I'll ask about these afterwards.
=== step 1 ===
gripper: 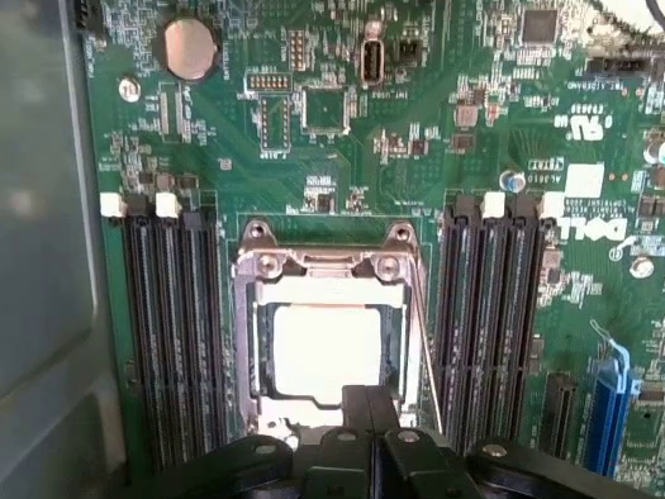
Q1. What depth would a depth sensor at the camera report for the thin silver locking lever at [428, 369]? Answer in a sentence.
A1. From where the picture was taken, the thin silver locking lever at [428, 369] is about 202 mm away.

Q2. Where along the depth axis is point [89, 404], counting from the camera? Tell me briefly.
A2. The z-distance from the camera to point [89, 404] is 197 mm.

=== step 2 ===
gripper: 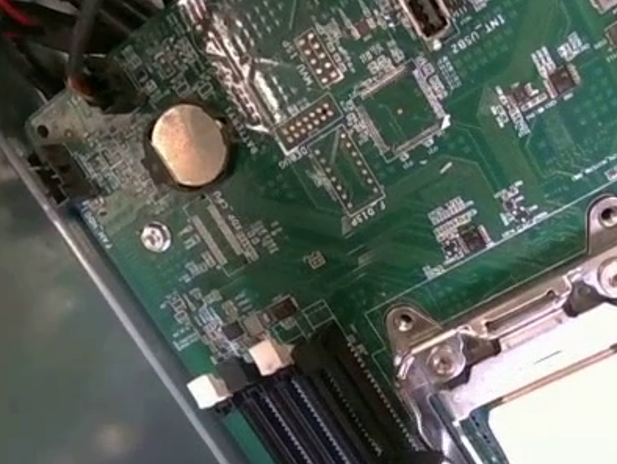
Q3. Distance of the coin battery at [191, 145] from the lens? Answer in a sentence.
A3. The distance between the lens and the coin battery at [191, 145] is 156 mm.

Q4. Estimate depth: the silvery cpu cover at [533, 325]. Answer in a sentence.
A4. Looking through the camera, the silvery cpu cover at [533, 325] is about 142 mm away.

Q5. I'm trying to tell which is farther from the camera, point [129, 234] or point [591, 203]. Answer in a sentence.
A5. Of point [129, 234] and point [591, 203], the more remote from the camera is point [129, 234].

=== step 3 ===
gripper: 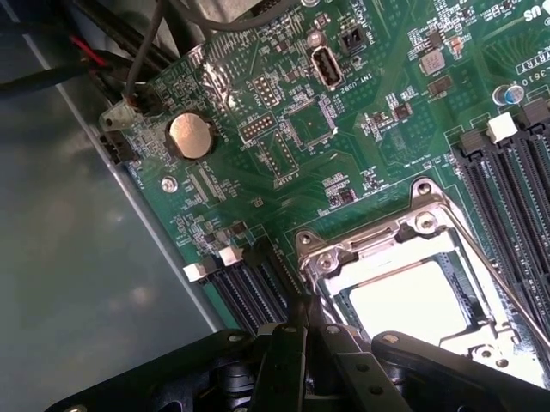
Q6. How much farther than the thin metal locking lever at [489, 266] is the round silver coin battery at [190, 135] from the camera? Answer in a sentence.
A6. The front-to-back separation from the thin metal locking lever at [489, 266] back to the round silver coin battery at [190, 135] is 24 mm.

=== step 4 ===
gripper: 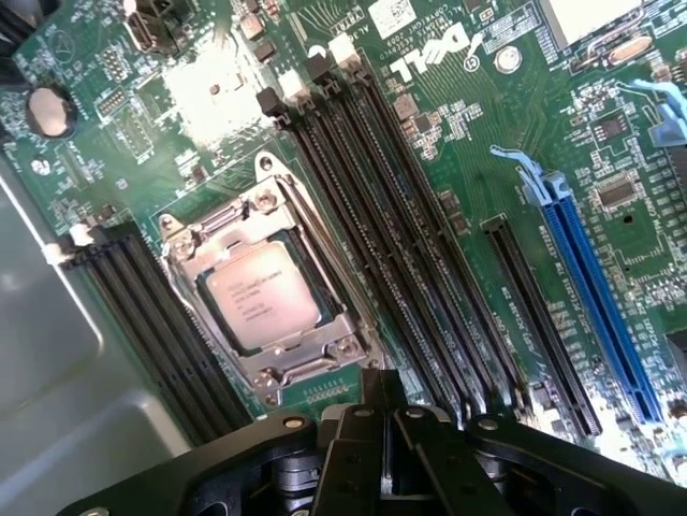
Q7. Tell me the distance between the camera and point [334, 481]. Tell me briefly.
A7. Point [334, 481] appears at a camera distance of 77 mm.

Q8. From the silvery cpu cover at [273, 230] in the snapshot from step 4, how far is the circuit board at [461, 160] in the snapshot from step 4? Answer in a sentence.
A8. The direct distance between the silvery cpu cover at [273, 230] in the snapshot from step 4 and the circuit board at [461, 160] in the snapshot from step 4 works out to 75 mm.

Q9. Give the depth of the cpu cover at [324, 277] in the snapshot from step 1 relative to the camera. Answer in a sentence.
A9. Relative to the camera, the cpu cover at [324, 277] in the snapshot from step 1 sits at a depth of 190 mm.

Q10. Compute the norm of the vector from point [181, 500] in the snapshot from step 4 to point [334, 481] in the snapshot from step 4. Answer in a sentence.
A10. The estimated distance from point [334, 481] in the snapshot from step 4 to point [181, 500] in the snapshot from step 4 is 28 mm.

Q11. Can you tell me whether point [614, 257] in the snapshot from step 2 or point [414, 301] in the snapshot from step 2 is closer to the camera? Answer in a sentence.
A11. Of point [414, 301] in the snapshot from step 2 and point [614, 257] in the snapshot from step 2, the one nearer the lens is point [614, 257] in the snapshot from step 2.

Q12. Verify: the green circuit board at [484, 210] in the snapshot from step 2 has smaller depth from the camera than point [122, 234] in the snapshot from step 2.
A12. yes

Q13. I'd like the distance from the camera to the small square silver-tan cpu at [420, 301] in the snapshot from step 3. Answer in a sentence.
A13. The small square silver-tan cpu at [420, 301] in the snapshot from step 3 has a depth from the camera of 148 mm.

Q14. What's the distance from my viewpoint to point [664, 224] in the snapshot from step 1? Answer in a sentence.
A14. The camera is separated from point [664, 224] in the snapshot from step 1 by 188 mm.

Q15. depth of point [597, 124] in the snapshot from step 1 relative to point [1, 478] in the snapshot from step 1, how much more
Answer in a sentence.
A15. The depth offset of point [597, 124] in the snapshot from step 1 relative to point [1, 478] in the snapshot from step 1 is 34 mm.

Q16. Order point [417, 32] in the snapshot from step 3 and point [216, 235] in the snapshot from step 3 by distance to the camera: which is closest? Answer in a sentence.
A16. In the depth comparison of point [417, 32] in the snapshot from step 3 and point [216, 235] in the snapshot from step 3, the closer one is point [417, 32] in the snapshot from step 3.

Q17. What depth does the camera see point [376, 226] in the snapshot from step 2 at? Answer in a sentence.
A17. As far as I can tell, point [376, 226] in the snapshot from step 2 is 154 mm from the camera.

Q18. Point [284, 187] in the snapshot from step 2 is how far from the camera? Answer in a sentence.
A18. Point [284, 187] in the snapshot from step 2 sits 158 mm from the camera.

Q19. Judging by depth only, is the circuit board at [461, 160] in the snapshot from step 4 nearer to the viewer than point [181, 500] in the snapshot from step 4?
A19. no

